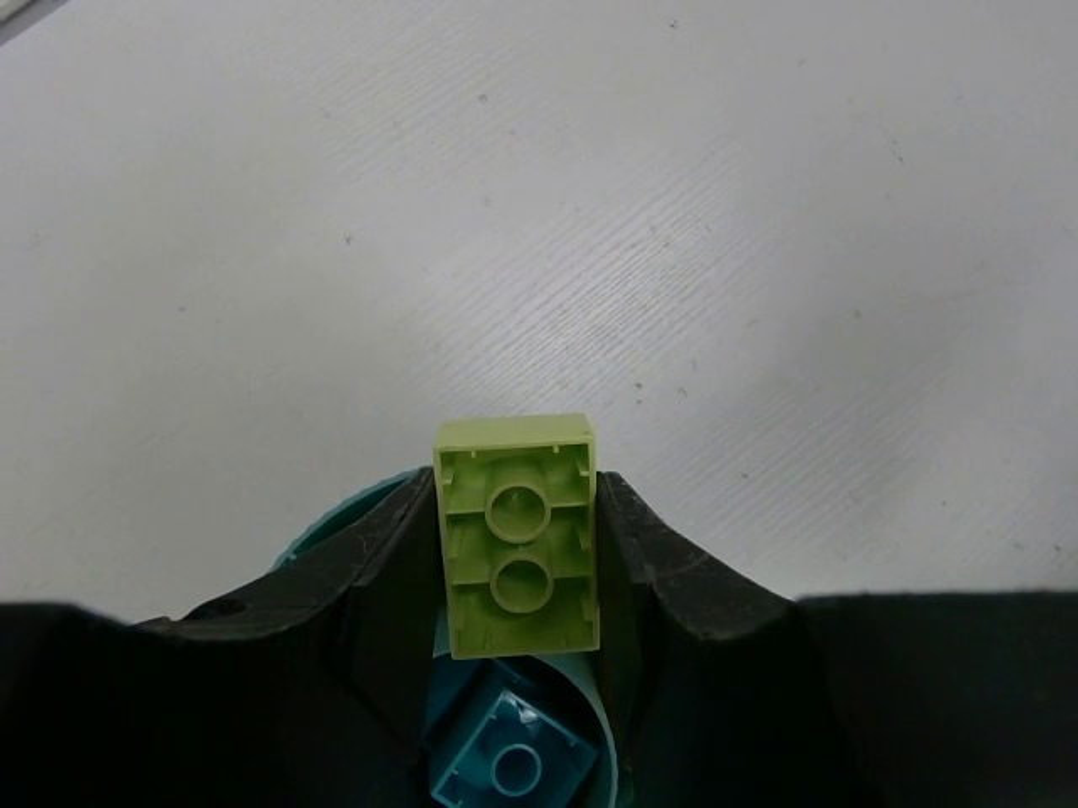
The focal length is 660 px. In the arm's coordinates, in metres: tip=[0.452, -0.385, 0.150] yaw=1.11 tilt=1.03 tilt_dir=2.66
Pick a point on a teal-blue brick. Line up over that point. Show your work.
Teal-blue brick: at (511, 761)
Spot straight below the gripper: (518, 485)
Gap right in the picture ≈ -0.002 m
Gap up in the picture ≈ -0.069 m
Picture right, in the arm's axes = (cos(yaw), sin(yaw)) = (cos(1.11), sin(1.11)) = (0.445, 0.896)
Picture up, in the arm's axes = (-sin(yaw), cos(yaw)) = (-0.896, 0.445)
Move = gap right × picture right + gap up × picture up = -0.002 × (0.445, 0.896) + (-0.069) × (-0.896, 0.445) = (0.061, -0.032) m
Goal = tip + move = (0.452, -0.385) + (0.061, -0.032) = (0.513, -0.417) m
Length of the move = √(0.061² + (-0.032)²) = 0.069 m
Lined up before moving (within 0.02 m)? 0.069 ≥ 0.02, so no
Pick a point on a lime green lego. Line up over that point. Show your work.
Lime green lego: at (516, 536)
Spot straight below the gripper: (518, 485)
Gap right in the picture ≈ 0.000 m
Gap up in the picture ≈ -0.010 m
Picture right, in the arm's axes = (cos(yaw), sin(yaw)) = (cos(1.11), sin(1.11)) = (0.445, 0.896)
Picture up, in the arm's axes = (-sin(yaw), cos(yaw)) = (-0.896, 0.445)
Move = gap right × picture right + gap up × picture up = 0.000 × (0.445, 0.896) + (-0.010) × (-0.896, 0.445) = (0.009, -0.004) m
Goal = tip + move = (0.452, -0.385) + (0.009, -0.004) = (0.461, -0.389) m
Length of the move = √(0.009² + (-0.004)²) = 0.010 m
Lined up before moving (within 0.02 m)? 0.010 < 0.02, so yes
